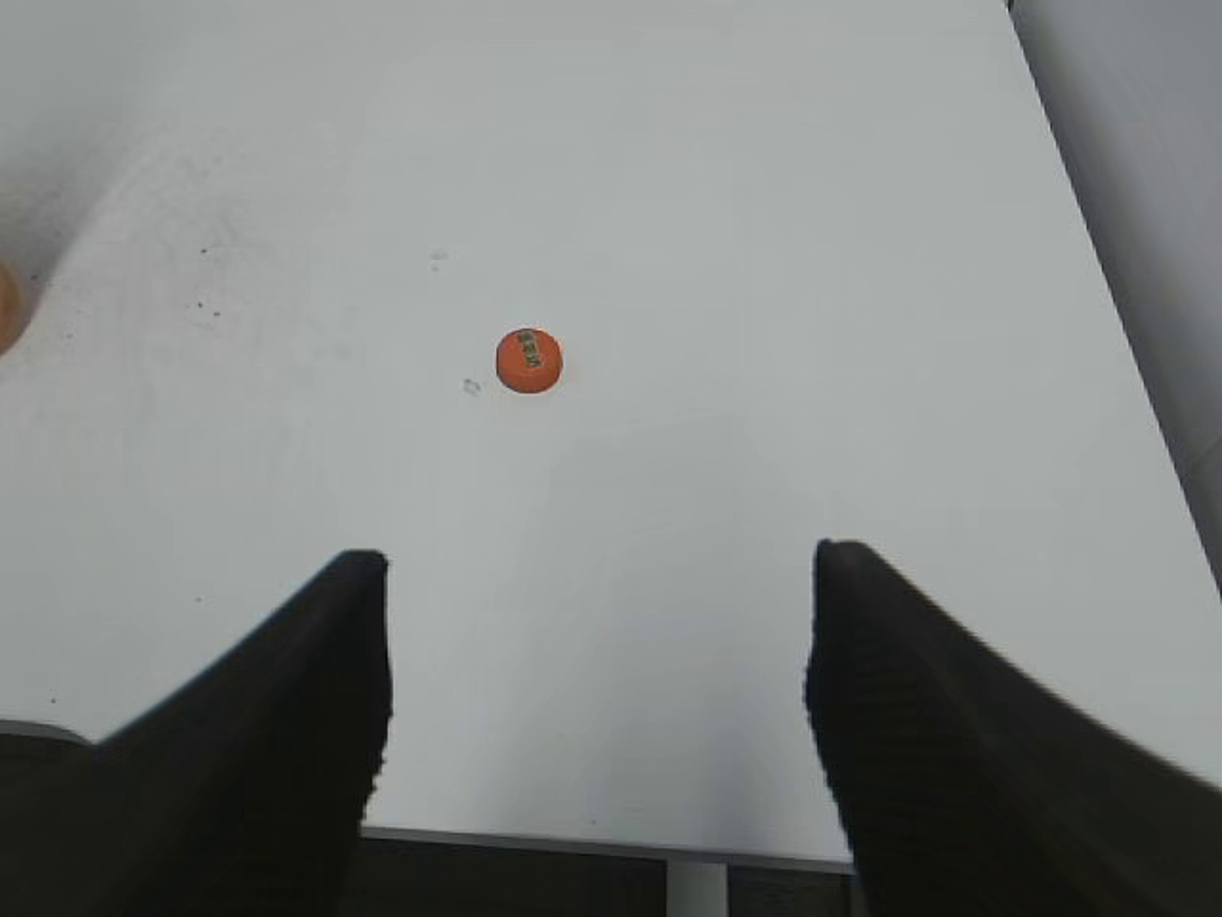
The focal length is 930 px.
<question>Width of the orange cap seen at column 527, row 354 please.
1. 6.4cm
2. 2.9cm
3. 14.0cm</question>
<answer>2.</answer>
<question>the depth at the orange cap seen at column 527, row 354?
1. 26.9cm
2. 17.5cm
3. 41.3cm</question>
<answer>3.</answer>
